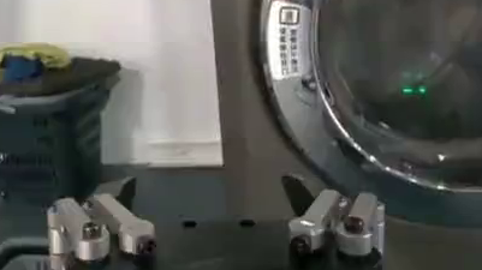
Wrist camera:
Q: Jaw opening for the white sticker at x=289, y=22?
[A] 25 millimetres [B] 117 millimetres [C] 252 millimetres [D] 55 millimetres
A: D
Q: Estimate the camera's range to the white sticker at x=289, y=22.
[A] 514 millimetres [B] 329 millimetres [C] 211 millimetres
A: A
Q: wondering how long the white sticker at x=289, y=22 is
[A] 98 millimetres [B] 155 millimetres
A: A
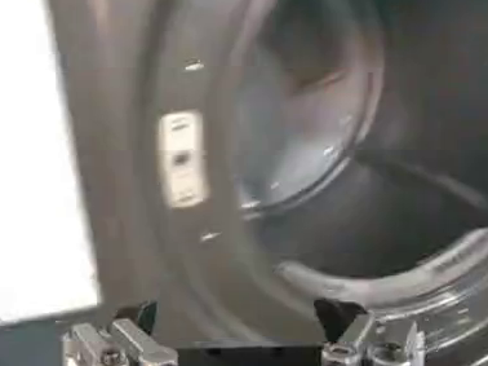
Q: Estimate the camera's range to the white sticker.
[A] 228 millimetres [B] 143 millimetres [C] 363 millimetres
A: C
